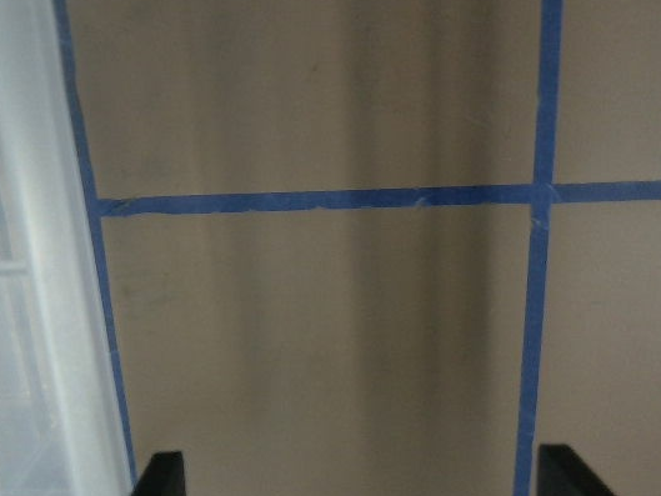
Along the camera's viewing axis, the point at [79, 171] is 30 centimeters out.
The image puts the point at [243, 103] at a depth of 29 centimeters.
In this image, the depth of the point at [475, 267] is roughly 31 centimeters.
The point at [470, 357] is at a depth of 33 centimeters.
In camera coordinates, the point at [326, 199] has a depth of 30 centimeters.
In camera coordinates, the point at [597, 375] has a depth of 33 centimeters.
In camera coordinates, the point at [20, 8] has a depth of 28 centimeters.
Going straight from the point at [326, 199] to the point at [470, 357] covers 12 centimeters.
